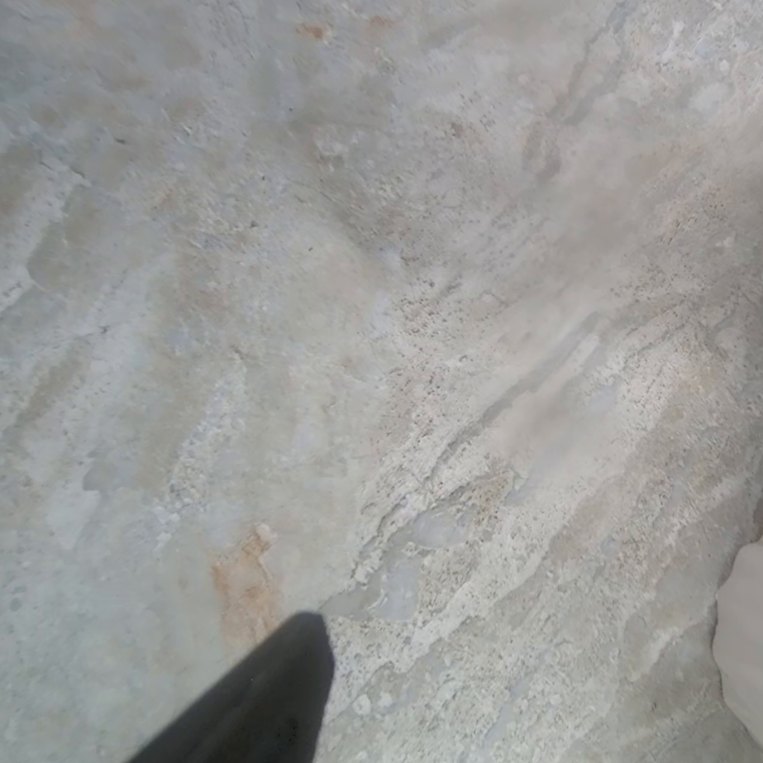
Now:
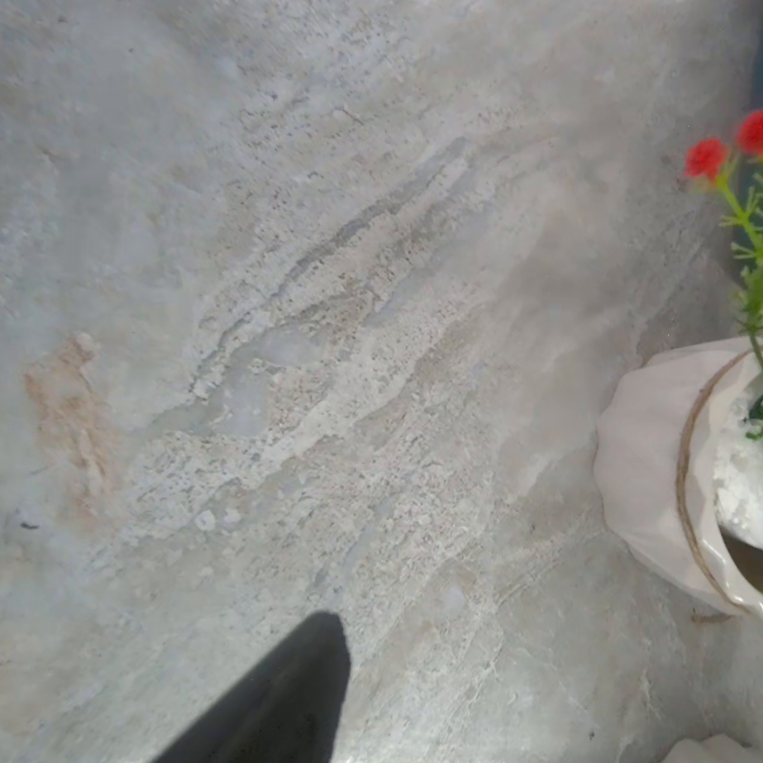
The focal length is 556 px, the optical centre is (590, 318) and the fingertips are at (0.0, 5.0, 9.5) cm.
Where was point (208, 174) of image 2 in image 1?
[373, 364]
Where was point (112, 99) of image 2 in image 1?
[293, 297]
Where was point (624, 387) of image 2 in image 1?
[742, 559]
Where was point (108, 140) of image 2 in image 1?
[289, 336]
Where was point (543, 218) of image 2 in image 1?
[667, 389]
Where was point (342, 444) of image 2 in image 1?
[483, 624]
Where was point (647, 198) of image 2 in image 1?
out of view
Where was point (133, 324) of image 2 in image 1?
[305, 513]
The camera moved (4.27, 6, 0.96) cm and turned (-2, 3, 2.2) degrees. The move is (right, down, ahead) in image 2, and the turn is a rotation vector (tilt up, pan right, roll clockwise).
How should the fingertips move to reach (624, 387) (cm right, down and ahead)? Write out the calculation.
Same point in image 1: (742, 559)
Lens distortion: small
Without the rotation = (742, 559) rotated by (2, -3, -2.2) degrees = (718, 528)
Disparity in y = 528 - 387 = 141 px
Pixels from centre = 528 - 318 = 210 px
Depth = (focal length * move down - pixels from centre * move ahead) / disparity = (556 * 6 - 210 * 0.96) / 141 = (3336 - 201.6) / 141 = 3134.4 / 141 = 22.2 cm
Right of the camera: about 1.4 cm
Down from the camera: about 2.6 cm
Offset = (right, down, depth) - fingertips = (1.4, 2.6, 22.2) - (0.0, 5.0, 9.5) = (1.4, -2.4, 12.7) cm
Would closing now pinch that exact spot? no
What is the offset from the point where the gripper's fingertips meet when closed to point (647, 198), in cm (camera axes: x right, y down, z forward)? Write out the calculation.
Same point in image 1: out of view, so can't triangulate
Depth: about 25.9 cm
Right of the camera: about 2.7 cm
Down from the camera: about -5.2 cm
Offset = (right, down, depth) - fingertips = (2.7, -5.2, 25.9) - (0.0, 5.0, 9.5) = (2.7, -10.2, 16.4) cm
Would closing now pinch that exact spot? no
